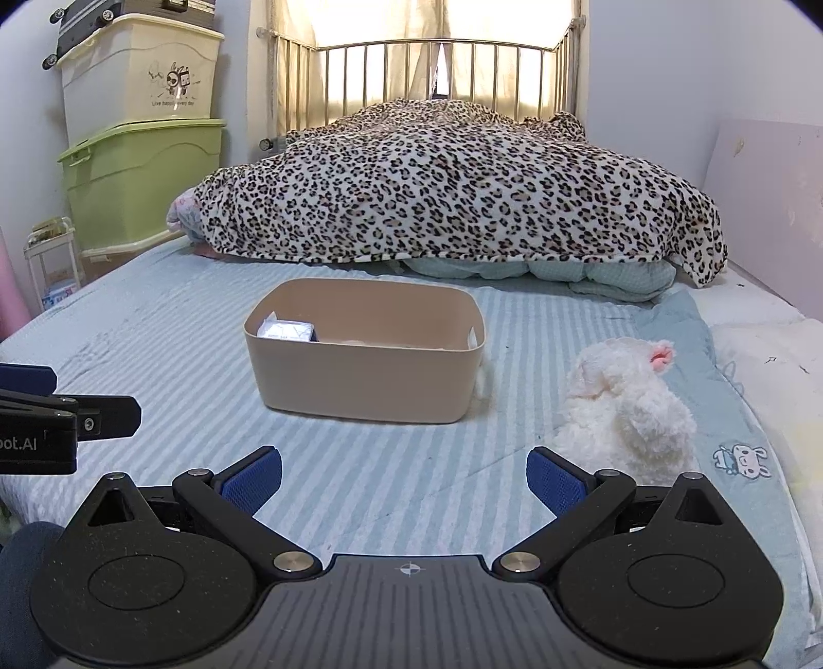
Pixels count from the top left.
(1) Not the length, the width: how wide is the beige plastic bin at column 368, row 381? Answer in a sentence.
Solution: Side to side, the width of the beige plastic bin at column 368, row 381 is about 28.2 cm.
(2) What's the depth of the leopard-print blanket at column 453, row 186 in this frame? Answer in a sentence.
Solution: Looking through the camera, the leopard-print blanket at column 453, row 186 is about 80.6 cm away.
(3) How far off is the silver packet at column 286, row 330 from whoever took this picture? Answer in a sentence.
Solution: Seen from the camera, the silver packet at column 286, row 330 lies at a depth of 43.9 cm.
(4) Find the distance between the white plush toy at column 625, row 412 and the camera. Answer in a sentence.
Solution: The camera is separated from the white plush toy at column 625, row 412 by 33.0 cm.
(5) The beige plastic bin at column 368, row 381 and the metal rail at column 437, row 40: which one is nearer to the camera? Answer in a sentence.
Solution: Between the beige plastic bin at column 368, row 381 and the metal rail at column 437, row 40, the one that comes first in depth is the beige plastic bin.
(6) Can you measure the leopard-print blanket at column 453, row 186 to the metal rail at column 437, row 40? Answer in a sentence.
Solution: Going straight from the leopard-print blanket at column 453, row 186 to the metal rail at column 437, row 40 covers 159.3 cm.
